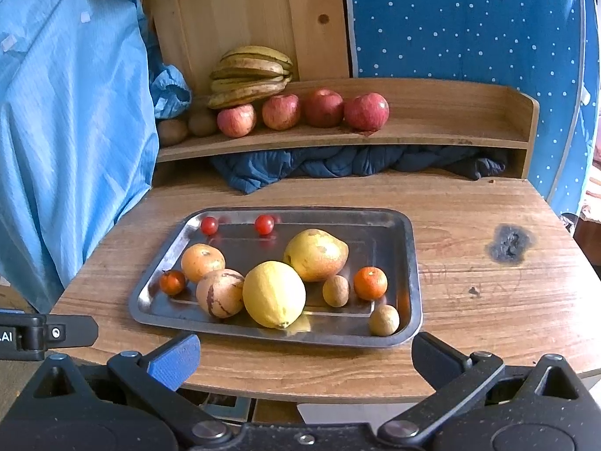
The segment joining the pear near (316, 255) and the streaked round fruit near (220, 292) has a length of 0.096m.
The segment joining the big lemon near (274, 294) and the steel tray near (410, 261) has a length of 0.148m.
Seen from the camera, of the big lemon near (274, 294) and the steel tray near (410, 261) the further one is the steel tray.
Comparing how far the wooden shelf near (434, 129) and the streaked round fruit near (220, 292) are from the camera, the nearer is the streaked round fruit.
The real-world width of the big lemon near (274, 294) is close to 0.055m.
